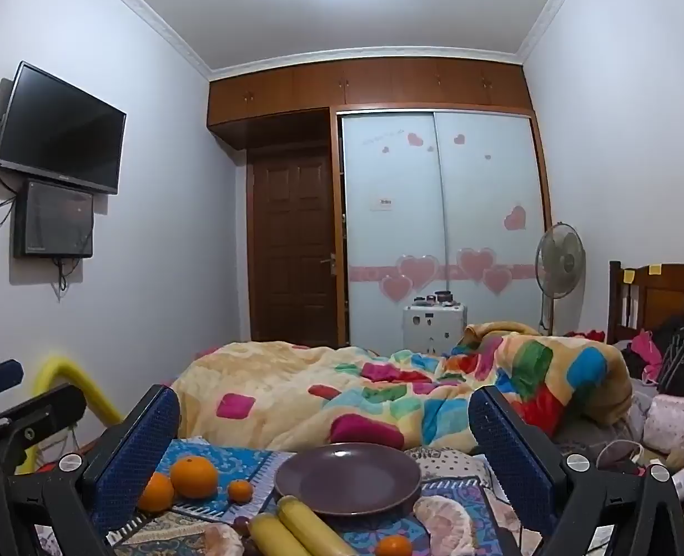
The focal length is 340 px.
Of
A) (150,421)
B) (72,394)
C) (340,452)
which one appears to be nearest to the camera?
(150,421)

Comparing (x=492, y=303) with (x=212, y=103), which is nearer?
(x=492, y=303)

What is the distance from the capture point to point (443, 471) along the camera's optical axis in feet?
1.367

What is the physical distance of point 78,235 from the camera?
1.132 metres

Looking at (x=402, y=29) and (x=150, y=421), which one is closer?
(x=150, y=421)

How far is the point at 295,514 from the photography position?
0.289 meters

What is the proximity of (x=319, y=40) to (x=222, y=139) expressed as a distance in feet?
4.035

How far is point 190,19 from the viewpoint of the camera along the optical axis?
1.629m

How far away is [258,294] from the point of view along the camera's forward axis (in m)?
3.062

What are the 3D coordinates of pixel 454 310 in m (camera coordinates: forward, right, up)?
(1.881, 0.641, -0.178)

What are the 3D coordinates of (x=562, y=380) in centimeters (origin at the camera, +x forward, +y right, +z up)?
(61.9, 48.9, -21.6)

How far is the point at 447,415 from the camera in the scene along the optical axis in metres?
0.716

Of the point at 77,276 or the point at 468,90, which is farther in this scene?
the point at 468,90

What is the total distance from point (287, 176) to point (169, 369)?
1956 millimetres

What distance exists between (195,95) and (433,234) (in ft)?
6.780

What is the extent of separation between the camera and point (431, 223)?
2280 mm

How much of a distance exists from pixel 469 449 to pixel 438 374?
54.2 cm

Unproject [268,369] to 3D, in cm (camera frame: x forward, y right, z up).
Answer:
(99.8, -22.1, -27.6)

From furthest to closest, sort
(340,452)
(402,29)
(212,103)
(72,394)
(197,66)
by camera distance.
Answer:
(212,103), (197,66), (402,29), (340,452), (72,394)

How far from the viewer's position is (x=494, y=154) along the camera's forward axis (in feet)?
7.197

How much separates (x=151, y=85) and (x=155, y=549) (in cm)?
228.7

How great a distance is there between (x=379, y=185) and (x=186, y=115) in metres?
1.500

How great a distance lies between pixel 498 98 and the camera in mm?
2150
